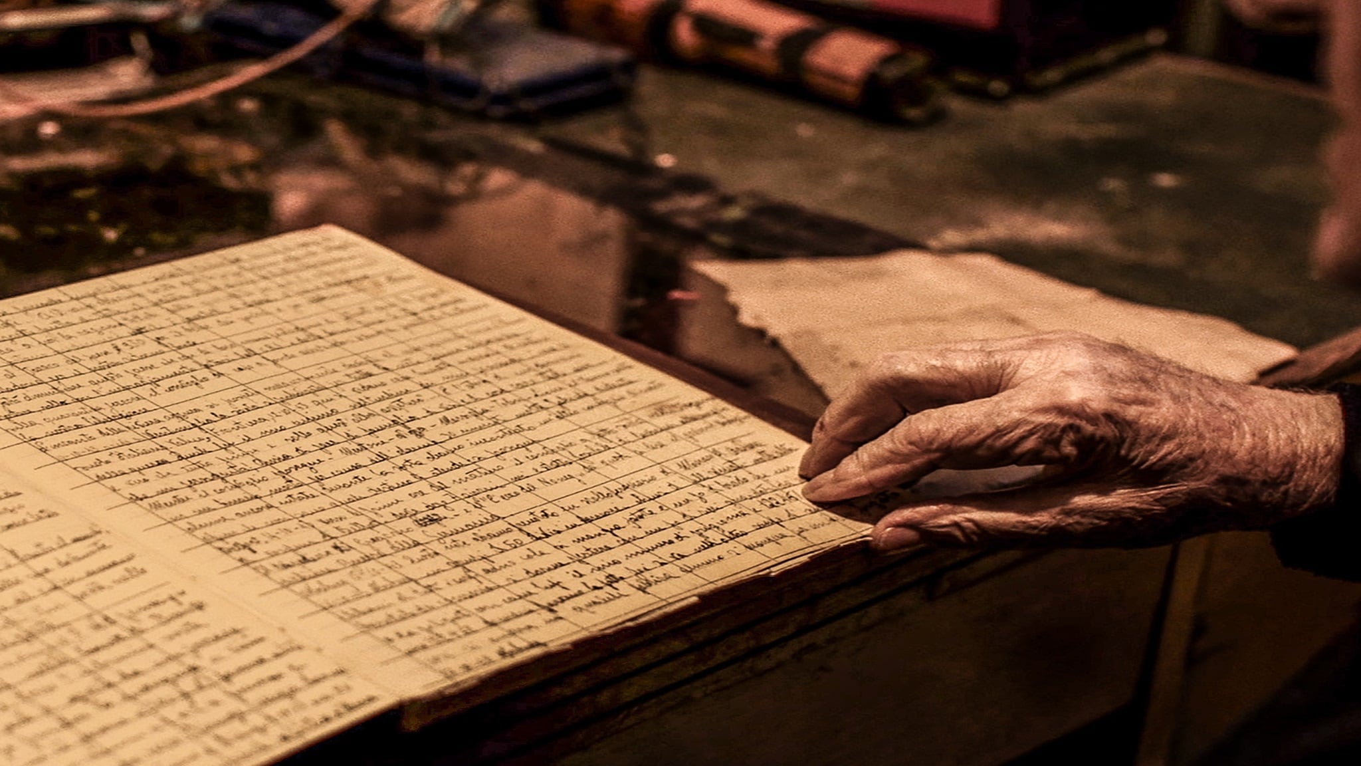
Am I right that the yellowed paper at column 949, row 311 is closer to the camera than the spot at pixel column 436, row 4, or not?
yes

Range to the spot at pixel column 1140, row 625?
roughly 79.4 cm

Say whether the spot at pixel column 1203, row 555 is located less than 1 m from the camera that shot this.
yes

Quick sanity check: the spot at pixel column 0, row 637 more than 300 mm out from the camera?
yes

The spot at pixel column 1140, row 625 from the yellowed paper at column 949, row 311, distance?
roughly 14.5 cm

